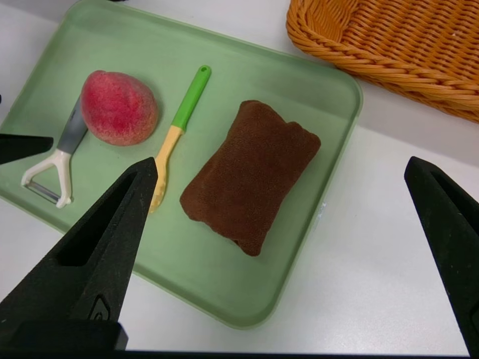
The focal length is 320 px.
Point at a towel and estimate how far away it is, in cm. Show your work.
Location: (252, 174)
Endpoints: (215, 231), (285, 121)
Apparent size = √((285 − 215)² + (231 − 121)²) = 130 px
Actual size ≈ 11.0 cm
Distance from the camera = focal length × actual size / apparent size = 320 × 11.0 / 130 = 27.1 cm
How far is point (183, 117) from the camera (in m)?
0.346
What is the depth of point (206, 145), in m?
0.347
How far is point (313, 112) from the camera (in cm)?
33.5
